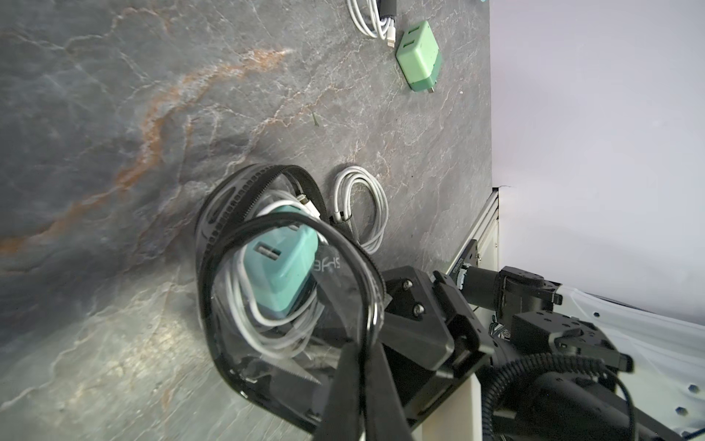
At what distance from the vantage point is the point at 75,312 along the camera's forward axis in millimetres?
100

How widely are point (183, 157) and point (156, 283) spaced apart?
59 millimetres

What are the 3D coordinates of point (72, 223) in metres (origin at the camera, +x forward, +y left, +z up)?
(0.097, 0.111, -0.002)

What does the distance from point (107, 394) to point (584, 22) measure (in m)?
0.727

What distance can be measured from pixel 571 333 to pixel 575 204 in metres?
0.506

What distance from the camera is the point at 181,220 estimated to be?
0.409 feet

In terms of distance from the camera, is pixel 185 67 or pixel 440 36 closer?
pixel 185 67

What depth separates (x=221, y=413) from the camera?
0.147m

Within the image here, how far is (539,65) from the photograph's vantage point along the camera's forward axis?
0.486m

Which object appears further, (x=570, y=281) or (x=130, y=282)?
(x=570, y=281)

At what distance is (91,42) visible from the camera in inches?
3.82

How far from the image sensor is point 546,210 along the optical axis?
1.973 ft

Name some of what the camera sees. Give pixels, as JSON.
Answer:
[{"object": "coiled white cable", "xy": [244, 305]}, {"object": "teal adapter", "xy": [282, 263]}, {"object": "black-rimmed case", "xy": [213, 237]}, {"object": "lid", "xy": [335, 233]}]

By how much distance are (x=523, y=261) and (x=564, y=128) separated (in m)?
0.356

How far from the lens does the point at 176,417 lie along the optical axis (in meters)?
0.130

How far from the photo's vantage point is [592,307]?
290 millimetres

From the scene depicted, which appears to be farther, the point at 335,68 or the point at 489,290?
the point at 489,290

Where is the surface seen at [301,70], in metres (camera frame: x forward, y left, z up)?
(0.170, 0.037, 0.094)
